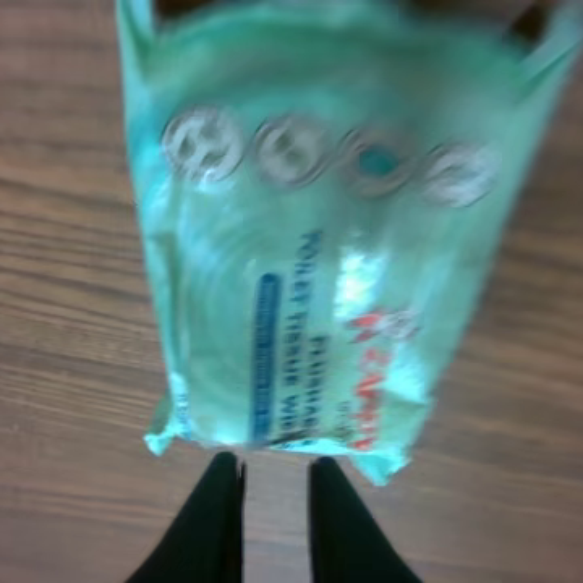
How far sideways must you move the gripper to be aligned with the bag @ 336,120, in centimeters? Reply in plain English. 0.8 cm right, more or less.
how far forward must the claw go to be level with the bag @ 336,120
Give it in centimeters. Reply in plain English. The bag @ 336,120 is 2.0 cm ahead.
